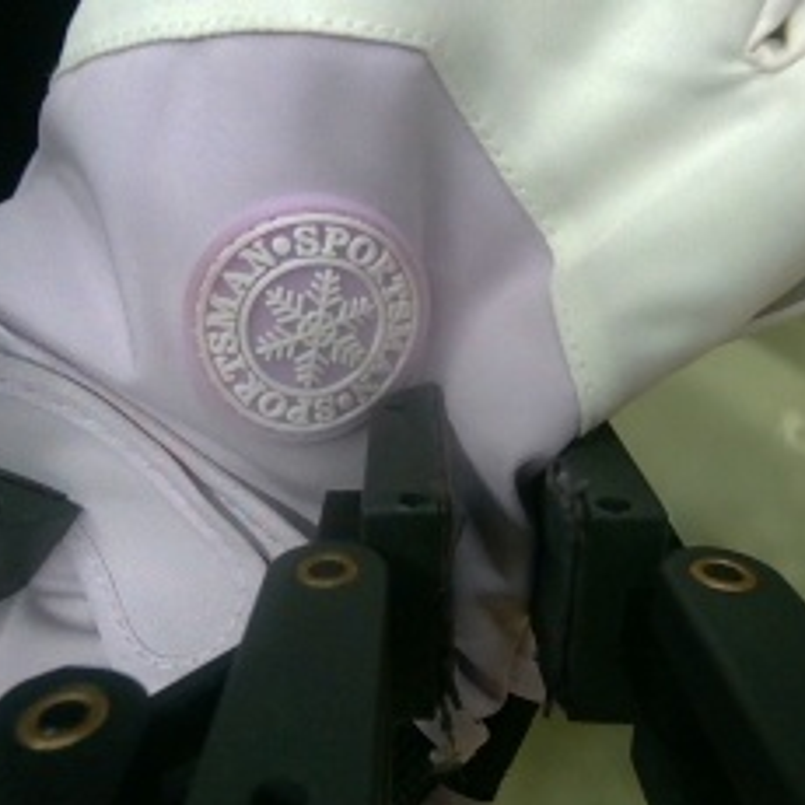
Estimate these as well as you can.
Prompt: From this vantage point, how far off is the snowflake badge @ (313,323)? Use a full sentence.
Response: From the lens, the snowflake badge @ (313,323) is about 3.5 in away.

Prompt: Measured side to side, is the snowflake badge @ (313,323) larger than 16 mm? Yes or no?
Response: Yes.

